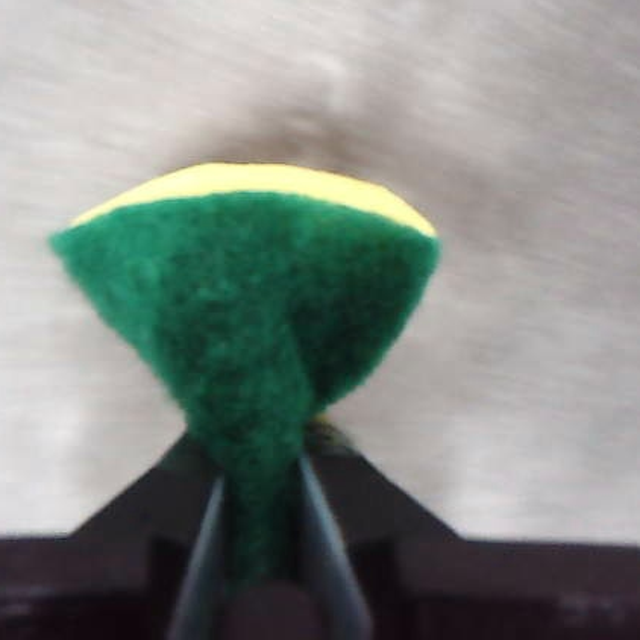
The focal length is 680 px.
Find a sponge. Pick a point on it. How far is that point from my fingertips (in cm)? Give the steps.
Where the fingertips would meet: pixel (260, 405), depth ≈ 13.4 cm
Sponge: pixel (264, 284), depth ≈ 9.9 cm
Forward = object depth - fingertip depth = 9.9 - 13.4 = -3.5 cm
Right of the fingertips ≈ 0.1 cm
Down from the fingertips ≈ -2.4 cm
Straight-line distance = √(forward² + right² + down²) = √((-3.5)² + 0.1² + (-2.4)²) = 4.2 cm
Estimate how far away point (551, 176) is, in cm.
13.2
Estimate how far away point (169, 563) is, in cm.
5.8
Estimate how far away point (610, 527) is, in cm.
14.0
